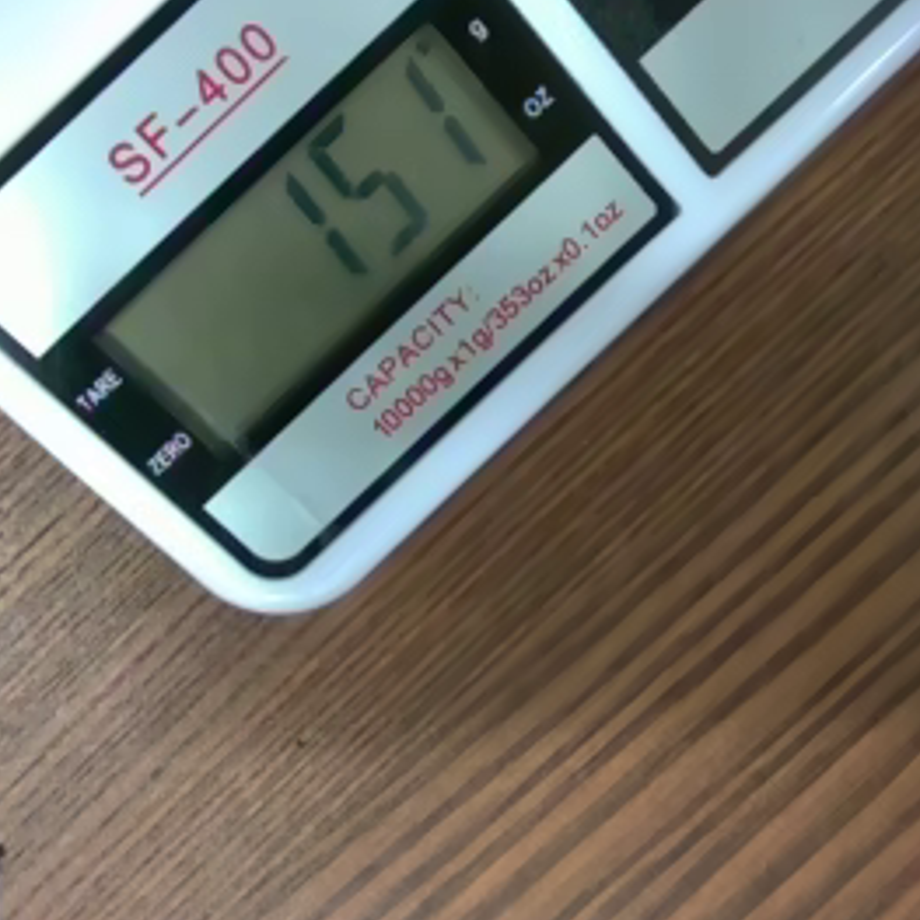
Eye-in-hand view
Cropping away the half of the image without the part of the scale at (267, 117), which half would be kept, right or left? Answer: left
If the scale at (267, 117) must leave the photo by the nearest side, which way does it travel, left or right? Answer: left
